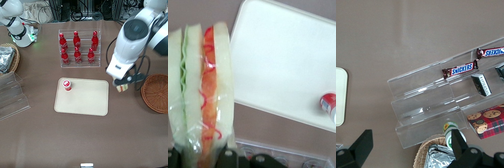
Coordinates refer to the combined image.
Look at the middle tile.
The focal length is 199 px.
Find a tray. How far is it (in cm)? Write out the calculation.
Location: (294, 59)
Edges: (286, 117), (319, 17)
Size in the image = sqrt((319 - 286)^2 + (117 - 17)^2) = 105 px
Actual size ≈ 27.1 cm
Depth = focal length * actual size / size in the image = 199 * 27.1 / 105 = 51.4 cm
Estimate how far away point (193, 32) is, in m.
0.145
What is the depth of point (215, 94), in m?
0.126
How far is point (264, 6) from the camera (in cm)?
46.5
